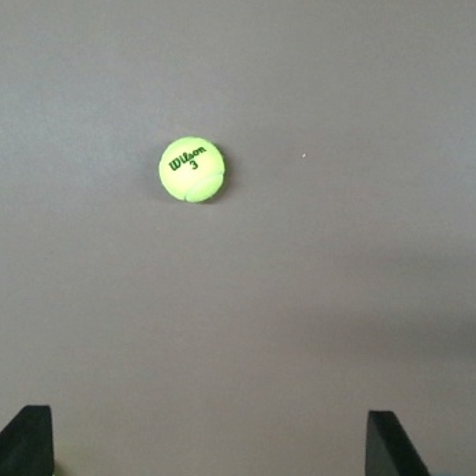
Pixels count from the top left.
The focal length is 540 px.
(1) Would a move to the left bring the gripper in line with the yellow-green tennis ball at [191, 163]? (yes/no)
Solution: Yes.
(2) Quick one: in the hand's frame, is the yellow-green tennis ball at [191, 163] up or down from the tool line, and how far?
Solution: 10.5 centimeters up.
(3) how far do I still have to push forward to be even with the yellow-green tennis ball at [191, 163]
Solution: 39.0 centimeters.
